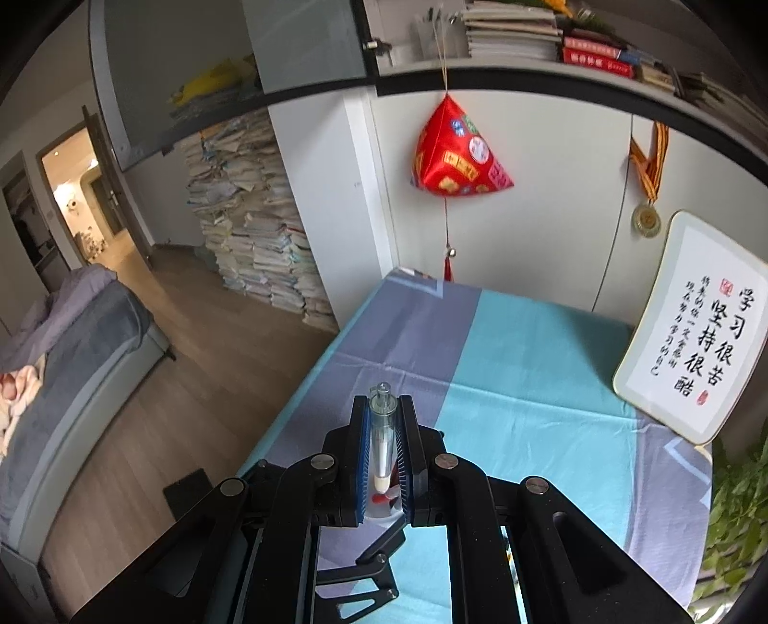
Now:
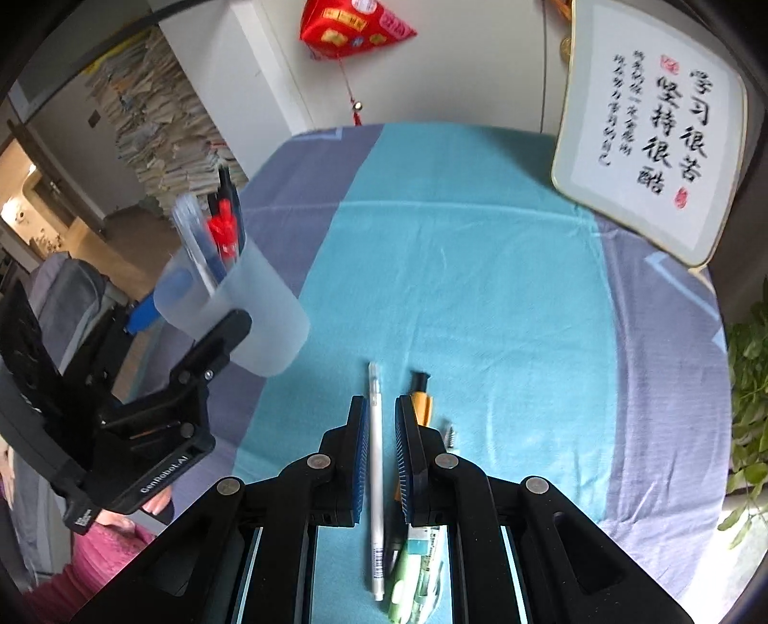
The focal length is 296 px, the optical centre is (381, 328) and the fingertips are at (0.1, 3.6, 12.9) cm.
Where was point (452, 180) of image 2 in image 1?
[539, 374]
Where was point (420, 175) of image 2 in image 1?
[514, 364]
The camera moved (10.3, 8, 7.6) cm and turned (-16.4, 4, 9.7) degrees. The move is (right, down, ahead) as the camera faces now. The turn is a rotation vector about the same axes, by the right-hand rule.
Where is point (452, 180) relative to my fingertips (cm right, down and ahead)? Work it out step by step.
Match in image 1: (539, 374)
Lens distortion: too large to triangulate
Estimated depth ≈ 26.7 cm
Right of the camera ≈ 7.1 cm
Down from the camera ≈ -14.9 cm
From the fingertips = (right, down, depth) − fingertips = (7.1, -14.9, 26.7) − (0.1, 3.6, 12.9) = (7.0, -18.5, 13.8) cm
Between the fingers? no
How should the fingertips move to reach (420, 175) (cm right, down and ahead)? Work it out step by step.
Match in image 1: (514, 364)
Lens distortion: too large to triangulate
Estimated depth ≈ 27.9 cm
Right of the camera ≈ 4.1 cm
Down from the camera ≈ -16.0 cm
From the fingertips = (right, down, depth) − fingertips = (4.1, -16.0, 27.9) − (0.1, 3.6, 12.9) = (4.0, -19.6, 15.0) cm
Between the fingers? no
